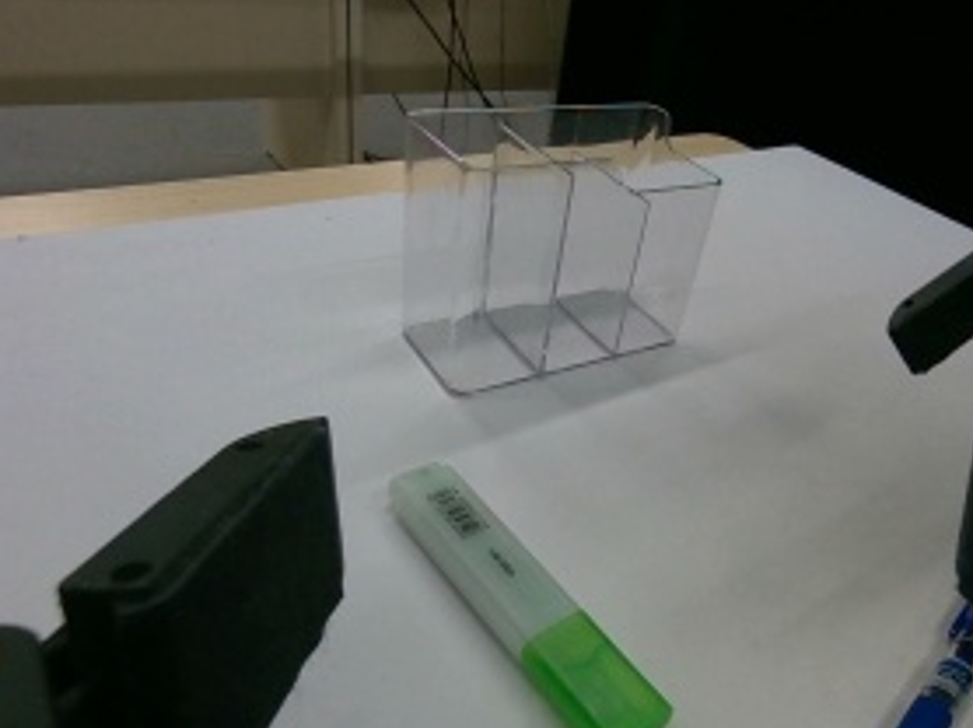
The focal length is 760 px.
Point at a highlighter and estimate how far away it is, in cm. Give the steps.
Location: (530, 610)
Endpoints: (493, 636), (556, 581)
Apparent span = √((556 − 493)² + (636 − 581)²) = 84 px
Real span ≈ 2.5 cm
Distance = focal length × real span ÷ apparent span = 760 × 2.5 ÷ 84 = 22.6 cm
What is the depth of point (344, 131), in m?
1.73
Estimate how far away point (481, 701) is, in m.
0.21
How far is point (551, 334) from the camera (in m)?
0.33
